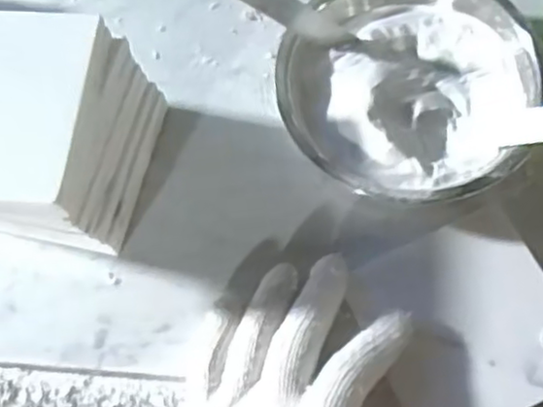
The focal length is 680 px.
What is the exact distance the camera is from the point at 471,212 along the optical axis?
0.379 metres

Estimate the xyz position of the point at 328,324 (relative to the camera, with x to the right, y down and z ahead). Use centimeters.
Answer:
(2.9, 6.2, 35.0)

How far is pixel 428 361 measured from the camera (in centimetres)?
35.3

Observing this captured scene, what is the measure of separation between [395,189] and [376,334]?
3.01 inches

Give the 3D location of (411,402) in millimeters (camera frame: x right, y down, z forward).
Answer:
(71, 101, 350)

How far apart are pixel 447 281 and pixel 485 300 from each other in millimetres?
22

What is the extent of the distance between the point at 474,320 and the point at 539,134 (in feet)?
0.336

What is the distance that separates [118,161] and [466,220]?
196mm

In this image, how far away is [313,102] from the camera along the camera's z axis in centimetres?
39.5

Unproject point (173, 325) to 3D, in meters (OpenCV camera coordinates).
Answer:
(-0.054, 0.067, 0.380)

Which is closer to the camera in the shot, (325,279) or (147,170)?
(325,279)

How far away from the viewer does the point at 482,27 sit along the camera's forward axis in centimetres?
40.2

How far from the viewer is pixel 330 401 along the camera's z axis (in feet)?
1.054

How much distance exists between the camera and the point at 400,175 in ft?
1.202

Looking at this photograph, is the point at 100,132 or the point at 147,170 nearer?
the point at 100,132

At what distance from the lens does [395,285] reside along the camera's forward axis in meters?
0.371

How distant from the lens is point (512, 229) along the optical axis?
372 mm

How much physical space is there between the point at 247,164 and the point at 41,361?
161mm

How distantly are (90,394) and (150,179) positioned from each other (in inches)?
4.99

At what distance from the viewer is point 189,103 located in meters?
0.428
